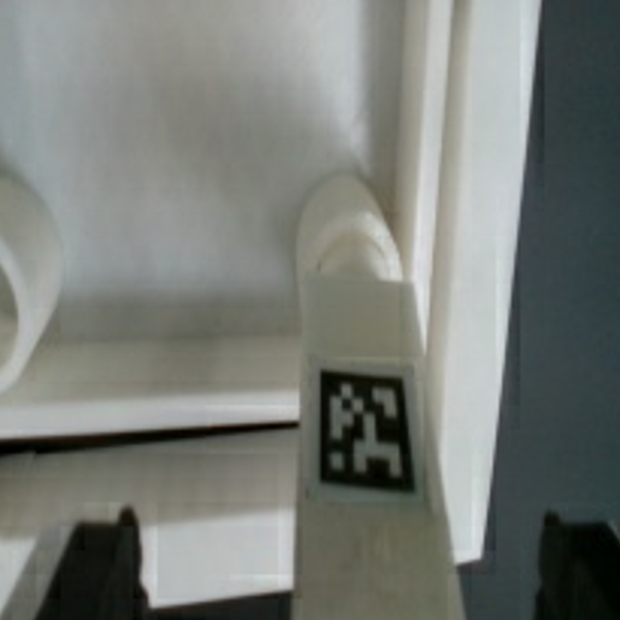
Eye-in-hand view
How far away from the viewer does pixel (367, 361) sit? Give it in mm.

118 millimeters

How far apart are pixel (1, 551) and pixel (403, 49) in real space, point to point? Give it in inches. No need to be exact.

7 inches

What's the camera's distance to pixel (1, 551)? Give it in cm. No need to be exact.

16 centimeters

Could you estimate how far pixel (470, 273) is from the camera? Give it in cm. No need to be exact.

16 centimeters

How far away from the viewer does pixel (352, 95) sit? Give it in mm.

164 millimeters

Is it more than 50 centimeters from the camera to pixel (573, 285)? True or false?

False

